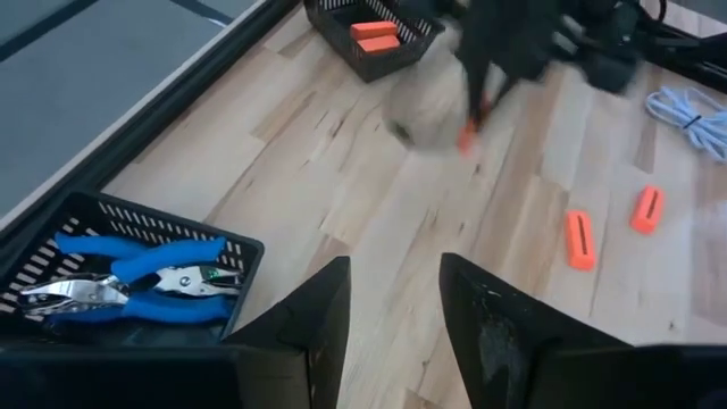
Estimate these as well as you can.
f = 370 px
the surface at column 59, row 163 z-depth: 49.9 in
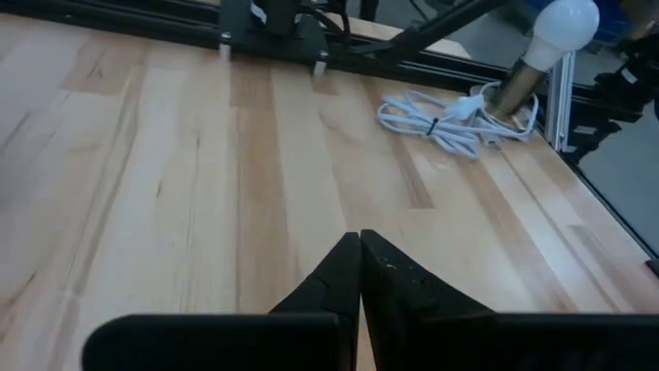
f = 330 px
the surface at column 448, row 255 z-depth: 10.2 in
